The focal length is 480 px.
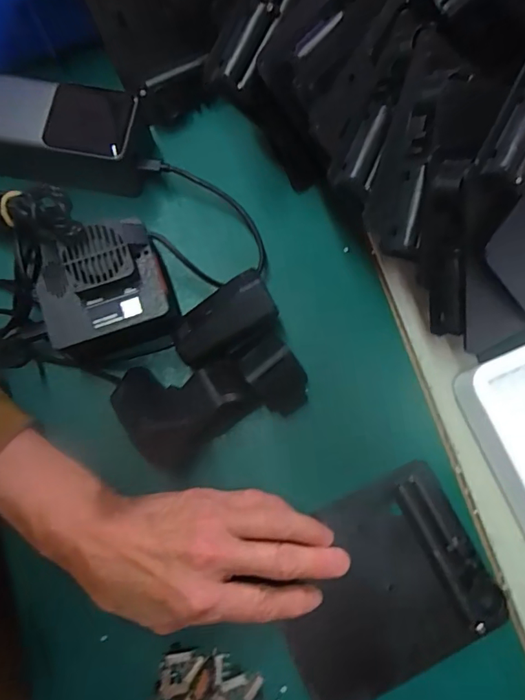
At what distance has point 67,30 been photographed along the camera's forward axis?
0.343 metres

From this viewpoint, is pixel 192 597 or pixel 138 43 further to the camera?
pixel 138 43

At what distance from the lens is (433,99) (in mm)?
261

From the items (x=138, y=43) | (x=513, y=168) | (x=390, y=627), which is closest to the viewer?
(x=513, y=168)

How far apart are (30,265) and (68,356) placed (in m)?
0.065

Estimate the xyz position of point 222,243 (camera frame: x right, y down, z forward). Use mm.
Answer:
(-30, -81, 366)

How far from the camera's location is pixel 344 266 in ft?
1.161

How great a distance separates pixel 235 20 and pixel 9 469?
295mm

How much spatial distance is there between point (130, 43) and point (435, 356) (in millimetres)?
305

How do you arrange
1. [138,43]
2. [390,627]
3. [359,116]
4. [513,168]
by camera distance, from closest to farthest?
[513,168] < [359,116] < [390,627] < [138,43]

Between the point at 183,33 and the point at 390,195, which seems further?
the point at 183,33

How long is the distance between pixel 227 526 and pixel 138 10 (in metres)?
0.333

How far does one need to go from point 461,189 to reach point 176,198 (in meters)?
0.202

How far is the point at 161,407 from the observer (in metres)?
0.304

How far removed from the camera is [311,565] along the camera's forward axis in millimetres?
290

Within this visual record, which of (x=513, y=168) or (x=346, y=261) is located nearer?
(x=513, y=168)

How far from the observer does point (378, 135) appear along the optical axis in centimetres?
27.0

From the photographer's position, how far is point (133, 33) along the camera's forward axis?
330 mm

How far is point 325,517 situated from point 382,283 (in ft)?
0.552

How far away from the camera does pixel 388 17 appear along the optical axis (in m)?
0.273

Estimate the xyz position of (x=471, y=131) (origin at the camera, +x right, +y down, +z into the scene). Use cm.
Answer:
(11.0, -11.5, 25.3)

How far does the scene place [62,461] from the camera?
0.298 metres

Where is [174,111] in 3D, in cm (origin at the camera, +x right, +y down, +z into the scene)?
(-6.6, -18.1, 36.5)
